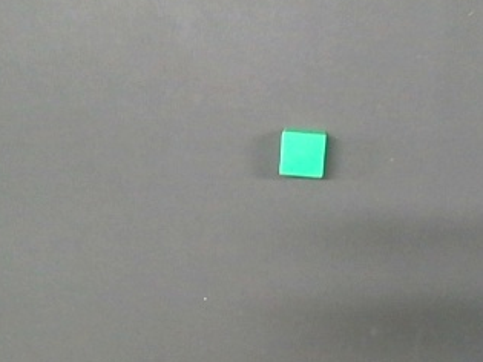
A gripper closing on the green cube at pixel x=302, y=146 needs an opening of about 4 centimeters.
